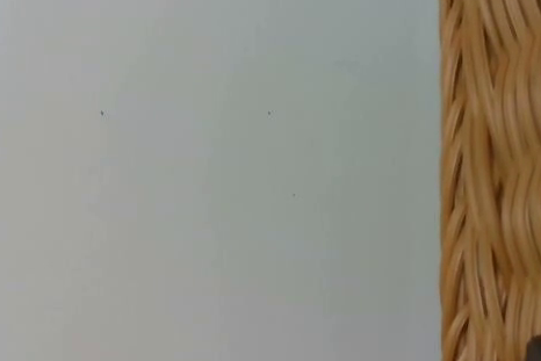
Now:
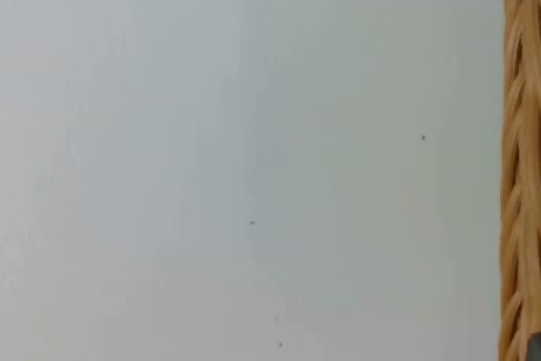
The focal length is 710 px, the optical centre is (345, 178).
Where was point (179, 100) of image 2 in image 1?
out of view
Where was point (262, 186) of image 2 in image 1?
out of view
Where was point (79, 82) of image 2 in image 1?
out of view
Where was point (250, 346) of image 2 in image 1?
out of view
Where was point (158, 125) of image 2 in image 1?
out of view
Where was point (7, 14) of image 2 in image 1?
out of view
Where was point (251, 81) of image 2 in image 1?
out of view
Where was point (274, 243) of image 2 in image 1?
out of view
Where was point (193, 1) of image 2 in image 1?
out of view
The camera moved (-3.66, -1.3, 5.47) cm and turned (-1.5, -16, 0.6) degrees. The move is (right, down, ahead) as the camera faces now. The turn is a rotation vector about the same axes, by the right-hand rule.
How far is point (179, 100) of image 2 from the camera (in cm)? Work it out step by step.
Match in image 1: out of view, so can't triangulate
Estimated depth: about 18.7 cm
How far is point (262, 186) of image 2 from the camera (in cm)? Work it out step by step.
Match in image 1: out of view, so can't triangulate
Estimated depth: about 18.9 cm
